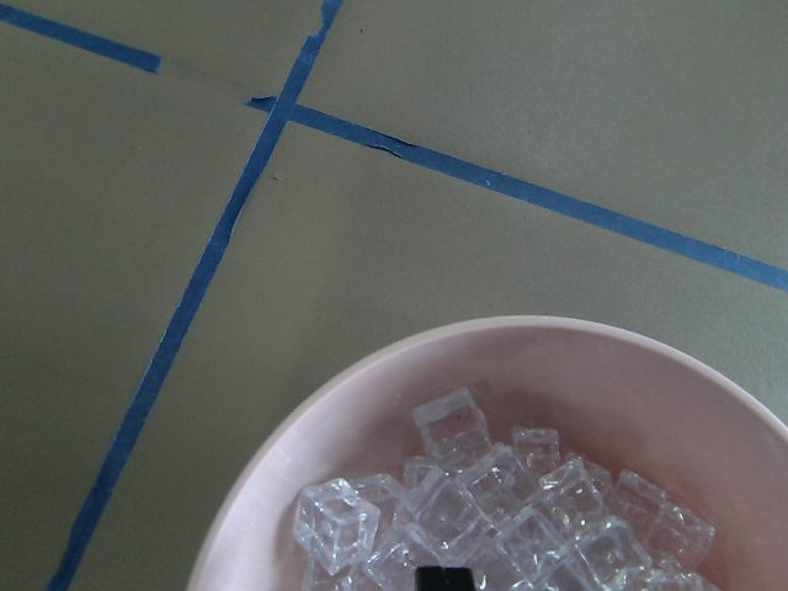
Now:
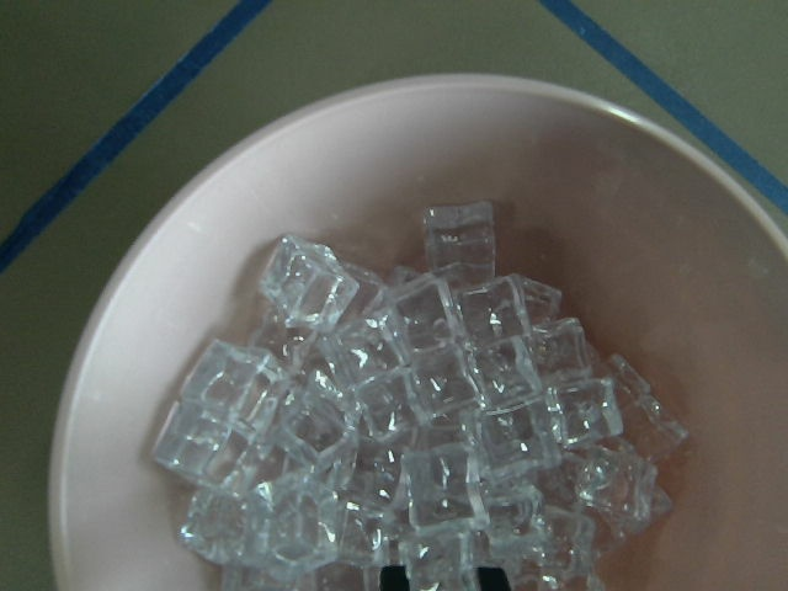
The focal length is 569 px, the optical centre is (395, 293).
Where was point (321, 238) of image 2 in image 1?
[333, 472]
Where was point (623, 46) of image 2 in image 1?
[525, 182]
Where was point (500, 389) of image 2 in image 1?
[536, 561]
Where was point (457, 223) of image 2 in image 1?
[445, 412]
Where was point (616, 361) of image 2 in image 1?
[627, 477]
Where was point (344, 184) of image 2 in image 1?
[336, 432]
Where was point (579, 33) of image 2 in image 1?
[484, 186]
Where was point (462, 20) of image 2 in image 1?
[383, 214]
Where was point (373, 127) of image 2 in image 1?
[344, 395]
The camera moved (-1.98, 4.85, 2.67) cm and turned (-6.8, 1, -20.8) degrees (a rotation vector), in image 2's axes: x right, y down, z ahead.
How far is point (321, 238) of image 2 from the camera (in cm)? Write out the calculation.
Same point in image 1: (333, 472)
Lens distortion: small
Without the rotation = (333, 472) rotated by (6.8, -1, 20.8) degrees = (279, 368)
Parallax in y = 368 - 238 = 130 px
Pixels from centre = 368 - 293 = 75 px
Depth = (focal length * move down - pixels from centre * move ahead) / parallax = (569 * 4.85 - 75 * 2.67) / 130 = (2759.65 - 200.25) / 130 = 2559.4 / 130 = 19.7 cm
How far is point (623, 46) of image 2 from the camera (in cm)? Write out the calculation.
Same point in image 1: (525, 182)
Lens distortion: small
Without the rotation = (525, 182) rotated by (6.8, -1, 20.8) degrees = (562, 166)
Parallax in y = 166 - 46 = 120 px
Pixels from centre = 166 - 293 = -127 px
Depth = (focal length * move down - pixels from centre * move ahead) / parallax = (569 * 4.85 - (-127) * 2.67) / 120 = (2759.65 - (-339.09)) / 120 = 3098.74 / 120 = 25.8 cm
